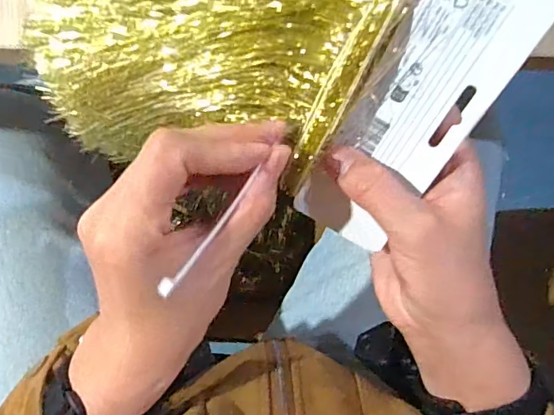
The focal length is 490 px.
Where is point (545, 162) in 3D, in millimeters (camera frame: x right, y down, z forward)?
(445, -74, 846)

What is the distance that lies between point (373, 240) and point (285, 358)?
0.109 meters

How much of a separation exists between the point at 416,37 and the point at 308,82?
52 mm

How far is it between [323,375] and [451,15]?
0.216 metres

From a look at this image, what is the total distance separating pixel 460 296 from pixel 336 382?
107 millimetres

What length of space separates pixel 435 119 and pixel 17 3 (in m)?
0.234

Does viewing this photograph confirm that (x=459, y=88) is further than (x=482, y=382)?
No

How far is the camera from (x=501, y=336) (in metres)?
0.256

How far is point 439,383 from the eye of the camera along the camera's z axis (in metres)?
0.280

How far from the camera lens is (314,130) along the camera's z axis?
0.242 meters

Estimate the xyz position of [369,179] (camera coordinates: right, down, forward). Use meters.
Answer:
(0.044, -0.013, 0.243)

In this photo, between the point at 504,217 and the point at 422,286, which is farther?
the point at 504,217

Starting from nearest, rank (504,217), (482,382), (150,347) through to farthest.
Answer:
(150,347) → (482,382) → (504,217)

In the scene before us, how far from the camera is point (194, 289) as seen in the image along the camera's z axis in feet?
0.719

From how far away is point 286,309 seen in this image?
51.5 centimetres

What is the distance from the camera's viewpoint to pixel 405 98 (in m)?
0.243

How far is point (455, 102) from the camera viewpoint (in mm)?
236

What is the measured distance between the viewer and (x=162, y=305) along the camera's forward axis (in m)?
0.216

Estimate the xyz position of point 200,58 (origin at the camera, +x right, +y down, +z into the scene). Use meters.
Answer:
(-0.040, -0.076, 0.255)

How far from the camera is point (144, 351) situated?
232 mm

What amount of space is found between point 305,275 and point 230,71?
315 millimetres

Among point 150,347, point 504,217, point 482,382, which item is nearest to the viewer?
point 150,347

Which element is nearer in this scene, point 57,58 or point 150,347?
point 150,347
